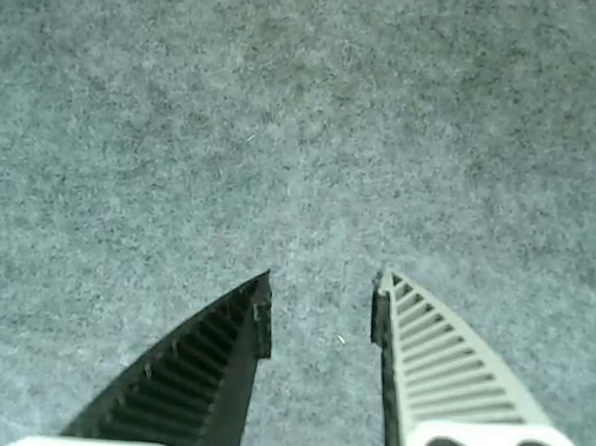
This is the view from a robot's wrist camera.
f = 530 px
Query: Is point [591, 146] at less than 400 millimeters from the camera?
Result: yes
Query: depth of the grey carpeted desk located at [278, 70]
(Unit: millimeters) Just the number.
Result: 180
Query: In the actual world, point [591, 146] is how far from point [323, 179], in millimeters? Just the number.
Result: 92
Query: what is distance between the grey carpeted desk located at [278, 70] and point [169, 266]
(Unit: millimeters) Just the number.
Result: 75
